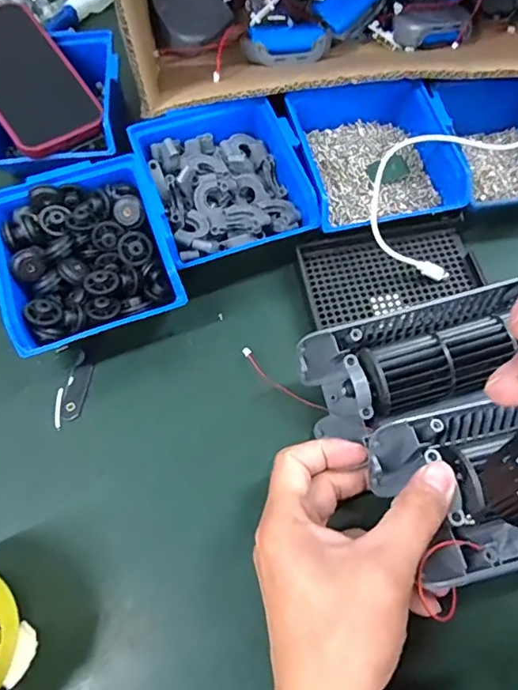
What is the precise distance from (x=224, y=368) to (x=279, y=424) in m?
0.059

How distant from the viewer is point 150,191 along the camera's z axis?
0.381m

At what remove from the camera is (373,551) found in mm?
249

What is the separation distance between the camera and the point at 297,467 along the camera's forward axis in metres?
0.301

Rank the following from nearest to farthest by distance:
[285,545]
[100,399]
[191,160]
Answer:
[285,545]
[100,399]
[191,160]

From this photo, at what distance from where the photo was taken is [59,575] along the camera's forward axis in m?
0.333

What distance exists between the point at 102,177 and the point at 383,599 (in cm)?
33.9

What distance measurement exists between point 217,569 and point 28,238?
26.3 cm

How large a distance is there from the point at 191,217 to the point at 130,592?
0.272 meters

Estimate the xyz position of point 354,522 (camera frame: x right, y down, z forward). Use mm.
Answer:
(59, 109, 320)

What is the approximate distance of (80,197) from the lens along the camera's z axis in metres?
0.395

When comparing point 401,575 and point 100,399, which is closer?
point 401,575

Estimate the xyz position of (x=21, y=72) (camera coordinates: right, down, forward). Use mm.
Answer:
(-219, -253, 484)

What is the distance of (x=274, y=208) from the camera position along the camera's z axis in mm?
423

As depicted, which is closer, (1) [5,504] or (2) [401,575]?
(2) [401,575]

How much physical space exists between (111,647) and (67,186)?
312 mm

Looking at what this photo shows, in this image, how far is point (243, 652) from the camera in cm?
32.3

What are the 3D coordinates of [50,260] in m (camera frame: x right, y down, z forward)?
(-0.150, -0.061, 0.379)

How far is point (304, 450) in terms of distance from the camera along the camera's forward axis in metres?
0.308

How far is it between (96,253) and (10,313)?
0.077 metres

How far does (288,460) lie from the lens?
0.303 metres

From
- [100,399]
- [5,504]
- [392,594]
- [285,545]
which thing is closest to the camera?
[392,594]

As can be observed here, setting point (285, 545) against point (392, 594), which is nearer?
point (392, 594)
